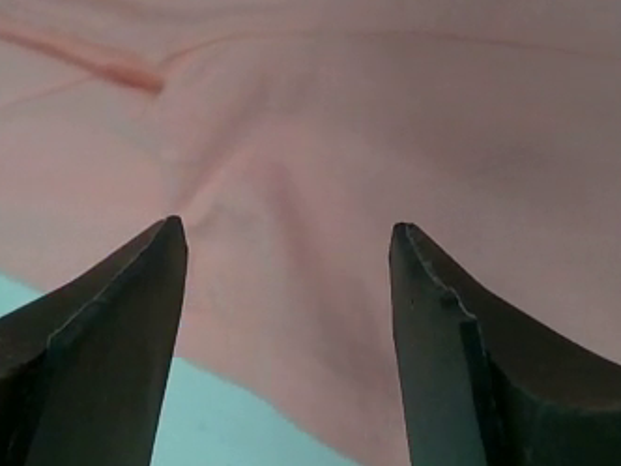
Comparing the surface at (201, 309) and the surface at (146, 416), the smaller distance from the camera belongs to the surface at (146, 416).
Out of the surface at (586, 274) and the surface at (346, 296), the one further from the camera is the surface at (346, 296).
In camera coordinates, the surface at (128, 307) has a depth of 10.7 centimeters.
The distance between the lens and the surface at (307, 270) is 26.3 centimeters.
